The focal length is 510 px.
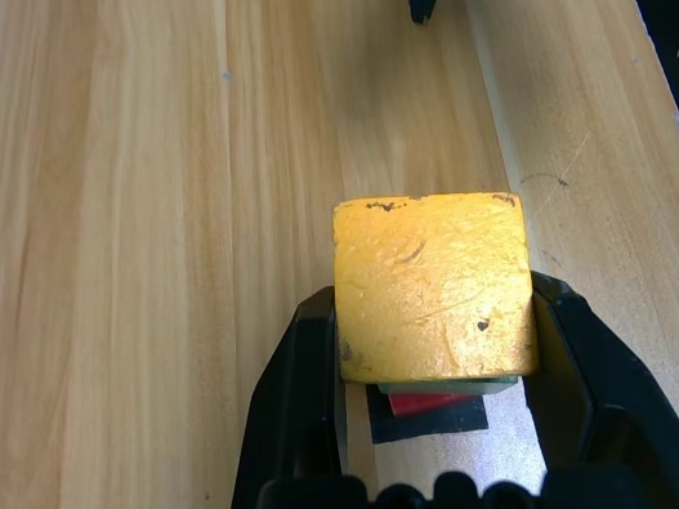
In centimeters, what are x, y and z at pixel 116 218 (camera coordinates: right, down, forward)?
(-11.4, -1.8, 26.6)

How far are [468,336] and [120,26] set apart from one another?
304mm

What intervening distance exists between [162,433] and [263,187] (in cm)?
12.6

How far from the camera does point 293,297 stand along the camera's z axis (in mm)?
239

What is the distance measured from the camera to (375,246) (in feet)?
0.357

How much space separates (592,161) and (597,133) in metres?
0.017

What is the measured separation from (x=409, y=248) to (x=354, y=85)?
0.643 feet

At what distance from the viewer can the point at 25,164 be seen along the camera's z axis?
28.3cm

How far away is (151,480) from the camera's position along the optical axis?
21.4 centimetres

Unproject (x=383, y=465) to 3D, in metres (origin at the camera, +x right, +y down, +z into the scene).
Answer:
(0.018, 0.088, 0.207)

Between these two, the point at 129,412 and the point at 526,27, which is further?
the point at 526,27

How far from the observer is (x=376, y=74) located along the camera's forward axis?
283 mm

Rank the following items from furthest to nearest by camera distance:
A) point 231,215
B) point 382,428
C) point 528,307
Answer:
1. point 231,215
2. point 382,428
3. point 528,307

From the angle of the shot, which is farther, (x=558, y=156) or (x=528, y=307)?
(x=558, y=156)

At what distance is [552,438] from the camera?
0.094 m

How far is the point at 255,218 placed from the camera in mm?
258

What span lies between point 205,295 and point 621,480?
21.0 cm

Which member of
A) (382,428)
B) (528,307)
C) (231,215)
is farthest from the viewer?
(231,215)

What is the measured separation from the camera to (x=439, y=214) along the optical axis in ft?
0.360

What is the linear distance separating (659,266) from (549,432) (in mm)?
169

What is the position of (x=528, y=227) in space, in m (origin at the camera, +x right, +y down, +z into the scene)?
(0.090, -0.013, 0.238)

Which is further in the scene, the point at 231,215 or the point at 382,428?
the point at 231,215

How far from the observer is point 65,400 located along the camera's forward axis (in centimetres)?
23.2
